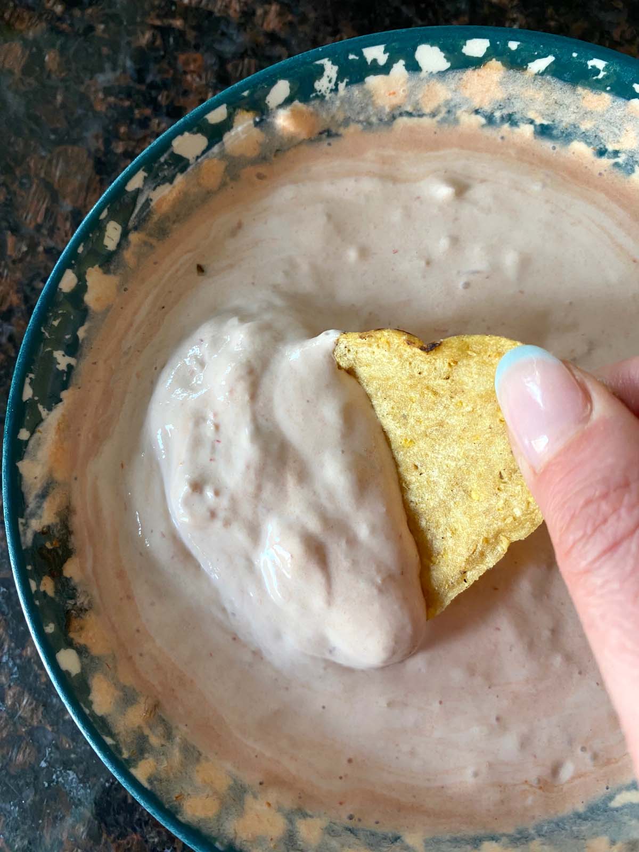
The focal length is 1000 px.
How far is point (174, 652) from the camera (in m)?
0.159
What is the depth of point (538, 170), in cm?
16.4
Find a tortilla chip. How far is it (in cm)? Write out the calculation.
Position in the image: (445, 449)
Edges: (409, 334), (483, 572)
Size in pixels = sqrt((483 - 409)**2 + (572 - 334)**2) = 249 px
Physical size ~ 3.6 cm
Depth = focal length * physical size / size in pixels = 1000 * 3.6 / 249 = 14.5 cm
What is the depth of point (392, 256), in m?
0.162
